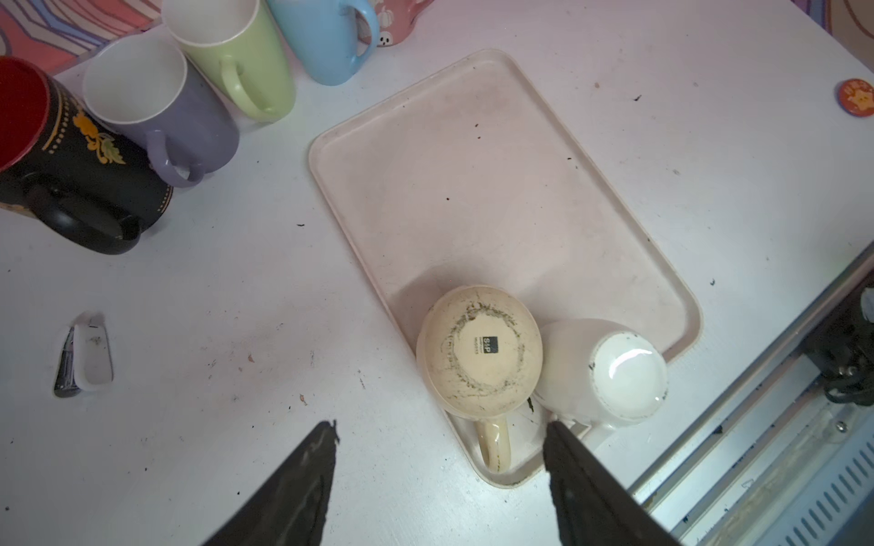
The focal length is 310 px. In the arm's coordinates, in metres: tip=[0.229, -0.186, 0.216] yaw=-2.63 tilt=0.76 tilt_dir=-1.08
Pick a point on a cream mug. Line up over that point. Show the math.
Cream mug: pixel (477, 349)
Spot straight below the gripper: (432, 398)
Offset right in the picture ≈ 0.032 m
Offset up in the picture ≈ 0.032 m
Picture right, in the arm's axes = (cos(yaw), sin(yaw)) = (cos(-2.63), sin(-2.63)) = (-0.872, -0.490)
Picture up, in the arm's axes = (-sin(yaw), cos(yaw)) = (0.490, -0.872)
Move = offset right · picture right + offset up · picture up = 0.032 · (-0.872, -0.490) + 0.032 · (0.490, -0.872) = (-0.012, -0.044) m
Target = tip + move = (0.229, -0.186) + (-0.012, -0.044) = (0.217, -0.230) m
Distance to move = √((-0.012)² + (-0.044)²) = 0.046 m
Lined up to begin with (within 0.02 m)? 0.046 ≥ 0.02, so no
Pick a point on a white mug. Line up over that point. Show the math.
White mug: pixel (615, 373)
Spot straight below the gripper: (432, 398)
Offset right in the picture ≈ 0.119 m
Offset up in the picture ≈ 0.017 m
Picture right, in the arm's axes = (cos(yaw), sin(yaw)) = (cos(-2.63), sin(-2.63)) = (-0.872, -0.490)
Picture up, in the arm's axes = (-sin(yaw), cos(yaw)) = (0.490, -0.872)
Move = offset right · picture right + offset up · picture up = 0.119 · (-0.872, -0.490) + 0.017 · (0.490, -0.872) = (-0.095, -0.073) m
Target = tip + move = (0.229, -0.186) + (-0.095, -0.073) = (0.134, -0.259) m
Distance to move = √((-0.095)² + (-0.073)²) = 0.120 m
Lined up to begin with (within 0.02 m)? 0.120 ≥ 0.02, so no
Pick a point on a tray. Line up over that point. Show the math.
Tray: pixel (472, 189)
Spot straight below the gripper: (432, 398)
Offset right in the picture ≈ 0.045 m
Offset up in the picture ≈ 0.197 m
Picture right, in the arm's axes = (cos(yaw), sin(yaw)) = (cos(-2.63), sin(-2.63)) = (-0.872, -0.490)
Picture up, in the arm's axes = (-sin(yaw), cos(yaw)) = (0.490, -0.872)
Move = offset right · picture right + offset up · picture up = 0.045 · (-0.872, -0.490) + 0.197 · (0.490, -0.872) = (0.057, -0.194) m
Target = tip + move = (0.229, -0.186) + (0.057, -0.194) = (0.286, -0.380) m
Distance to move = √(0.057² + (-0.194)²) = 0.202 m
Lined up to begin with (within 0.02 m)? 0.202 ≥ 0.02, so no
